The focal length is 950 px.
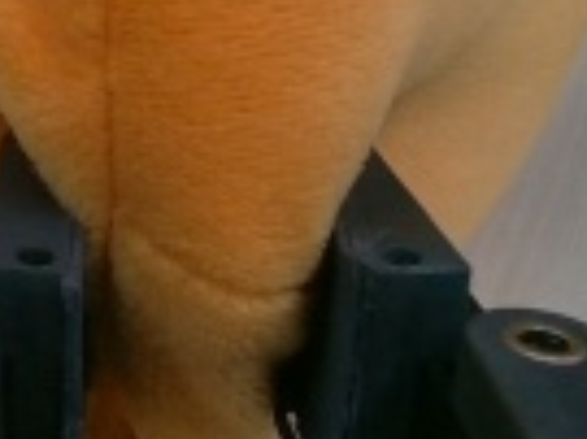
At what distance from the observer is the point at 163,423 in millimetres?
94

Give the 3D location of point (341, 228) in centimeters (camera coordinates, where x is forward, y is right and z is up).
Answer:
(8.5, 0.4, -0.1)

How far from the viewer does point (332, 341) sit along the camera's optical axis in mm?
85

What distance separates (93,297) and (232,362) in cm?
1.4

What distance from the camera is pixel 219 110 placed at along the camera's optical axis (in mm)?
75

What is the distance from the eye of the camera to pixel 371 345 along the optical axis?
0.264ft

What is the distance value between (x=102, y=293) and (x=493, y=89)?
2.19 inches

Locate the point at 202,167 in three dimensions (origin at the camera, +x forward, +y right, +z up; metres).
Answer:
(0.078, -0.008, 0.004)

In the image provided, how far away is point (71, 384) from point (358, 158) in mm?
31

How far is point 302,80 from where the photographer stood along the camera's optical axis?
0.246 ft

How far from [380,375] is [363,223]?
13 millimetres

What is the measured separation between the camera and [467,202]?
139mm

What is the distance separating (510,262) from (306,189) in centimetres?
11.7

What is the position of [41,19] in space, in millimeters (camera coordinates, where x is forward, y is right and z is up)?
(72, -20, 16)

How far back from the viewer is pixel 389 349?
0.081 metres

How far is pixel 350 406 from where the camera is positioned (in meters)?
0.083

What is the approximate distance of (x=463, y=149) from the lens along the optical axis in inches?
4.86
